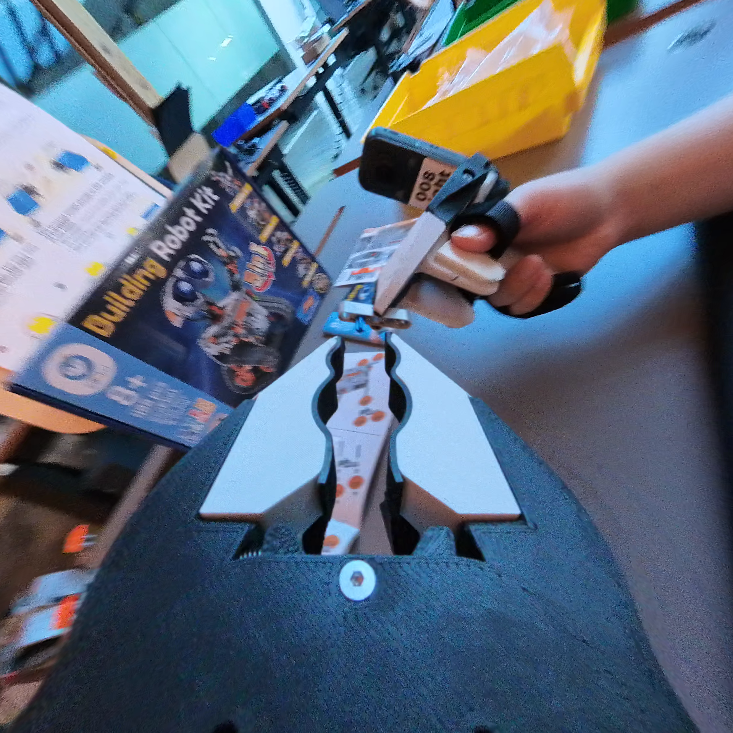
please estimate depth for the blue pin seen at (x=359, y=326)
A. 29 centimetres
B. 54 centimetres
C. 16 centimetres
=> C
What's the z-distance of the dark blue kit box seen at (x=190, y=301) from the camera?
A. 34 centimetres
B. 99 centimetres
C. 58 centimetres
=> A
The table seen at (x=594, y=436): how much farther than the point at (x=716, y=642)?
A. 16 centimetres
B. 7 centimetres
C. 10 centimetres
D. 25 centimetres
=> B
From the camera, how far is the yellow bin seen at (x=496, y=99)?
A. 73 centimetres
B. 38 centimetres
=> B
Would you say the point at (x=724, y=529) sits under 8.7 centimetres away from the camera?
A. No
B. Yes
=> A
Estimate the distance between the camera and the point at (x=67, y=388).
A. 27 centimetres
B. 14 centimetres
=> A
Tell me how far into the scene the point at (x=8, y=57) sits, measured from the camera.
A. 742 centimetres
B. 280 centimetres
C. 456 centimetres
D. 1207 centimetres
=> B
